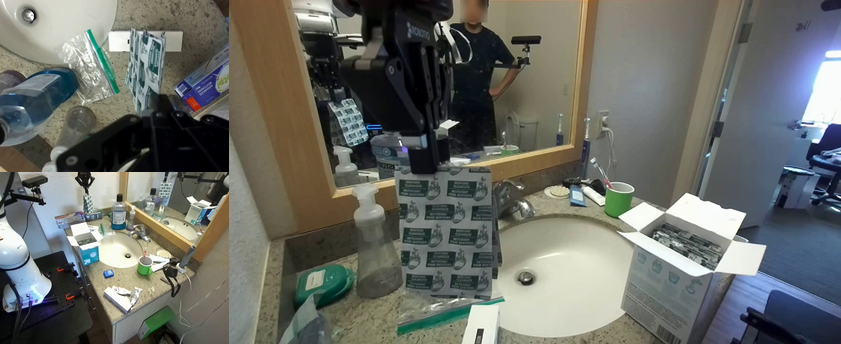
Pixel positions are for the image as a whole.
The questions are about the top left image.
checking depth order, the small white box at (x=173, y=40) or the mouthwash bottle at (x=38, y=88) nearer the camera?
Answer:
The mouthwash bottle
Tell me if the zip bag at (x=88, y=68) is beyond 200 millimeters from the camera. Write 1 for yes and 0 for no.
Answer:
1
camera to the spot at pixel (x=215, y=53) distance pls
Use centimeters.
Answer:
About 38.6 centimeters
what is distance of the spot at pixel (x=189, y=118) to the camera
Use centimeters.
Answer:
About 12.2 centimeters
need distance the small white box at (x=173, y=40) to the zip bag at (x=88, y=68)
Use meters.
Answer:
About 0.207 meters
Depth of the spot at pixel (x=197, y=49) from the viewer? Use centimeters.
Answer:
About 41.8 centimeters
